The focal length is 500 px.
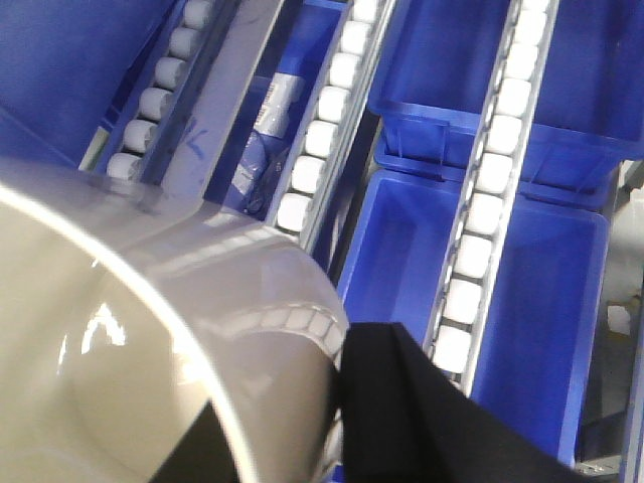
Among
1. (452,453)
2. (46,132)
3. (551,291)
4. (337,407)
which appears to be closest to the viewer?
(452,453)

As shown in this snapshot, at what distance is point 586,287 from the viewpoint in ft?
2.249

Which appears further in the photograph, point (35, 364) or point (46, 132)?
point (46, 132)

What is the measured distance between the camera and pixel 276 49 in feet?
1.533

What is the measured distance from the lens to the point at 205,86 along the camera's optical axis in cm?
43.5

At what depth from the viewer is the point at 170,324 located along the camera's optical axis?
7.0cm

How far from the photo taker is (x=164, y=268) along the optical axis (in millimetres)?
77

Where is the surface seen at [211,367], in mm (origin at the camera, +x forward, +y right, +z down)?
(71, -16, 20)

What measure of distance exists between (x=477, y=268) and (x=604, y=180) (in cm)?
45.3

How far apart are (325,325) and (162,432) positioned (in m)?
0.079

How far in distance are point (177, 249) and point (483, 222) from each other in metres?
0.336

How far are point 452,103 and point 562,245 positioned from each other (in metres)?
0.285

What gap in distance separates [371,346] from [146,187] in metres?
0.073

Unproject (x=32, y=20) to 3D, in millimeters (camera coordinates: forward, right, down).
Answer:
(359, -207, -145)

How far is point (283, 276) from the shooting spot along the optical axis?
0.110m

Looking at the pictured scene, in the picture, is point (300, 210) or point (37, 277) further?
point (300, 210)

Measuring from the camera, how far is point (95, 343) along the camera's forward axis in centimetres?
16.0

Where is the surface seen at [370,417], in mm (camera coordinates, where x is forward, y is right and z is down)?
(84, 8, 32)

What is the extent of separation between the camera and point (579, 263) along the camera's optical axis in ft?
2.417

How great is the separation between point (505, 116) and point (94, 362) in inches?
14.64

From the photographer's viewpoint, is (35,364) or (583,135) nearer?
(35,364)

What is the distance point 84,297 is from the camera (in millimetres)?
159

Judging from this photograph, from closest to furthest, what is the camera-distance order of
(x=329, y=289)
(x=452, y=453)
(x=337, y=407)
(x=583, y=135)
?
(x=452, y=453) < (x=337, y=407) < (x=329, y=289) < (x=583, y=135)
